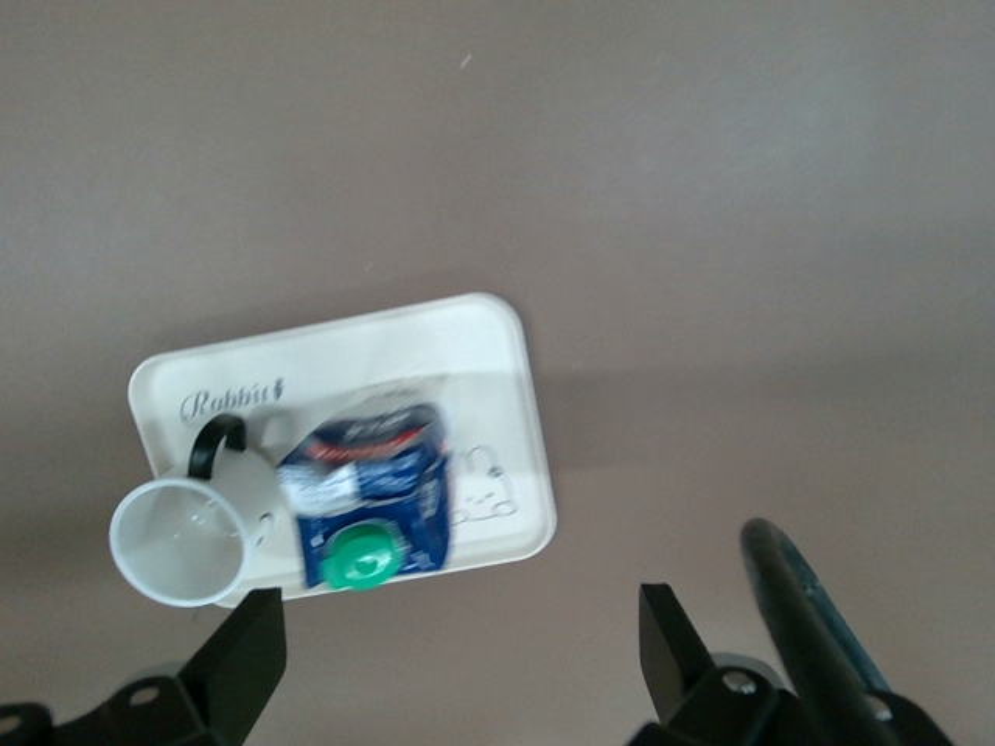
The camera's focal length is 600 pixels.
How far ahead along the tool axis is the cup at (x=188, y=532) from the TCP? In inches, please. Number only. 11.7
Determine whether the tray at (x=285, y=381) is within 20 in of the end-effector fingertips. yes
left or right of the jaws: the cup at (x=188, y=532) left
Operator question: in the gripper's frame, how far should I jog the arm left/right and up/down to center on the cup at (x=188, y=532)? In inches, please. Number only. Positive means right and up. -9.1, -3.9
